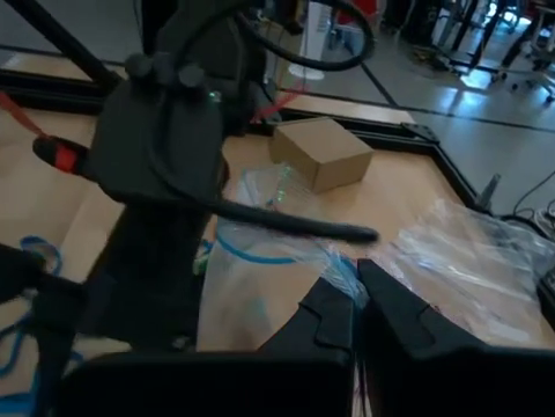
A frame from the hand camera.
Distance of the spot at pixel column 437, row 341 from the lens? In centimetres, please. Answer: 5.7 cm.
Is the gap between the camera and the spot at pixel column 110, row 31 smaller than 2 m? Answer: No.
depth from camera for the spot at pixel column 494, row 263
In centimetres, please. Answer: 44.3 cm.
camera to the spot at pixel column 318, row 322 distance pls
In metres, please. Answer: 0.066 m.
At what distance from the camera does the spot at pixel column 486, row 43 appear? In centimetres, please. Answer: 384.9 cm.
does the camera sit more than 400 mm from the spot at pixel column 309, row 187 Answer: Yes.
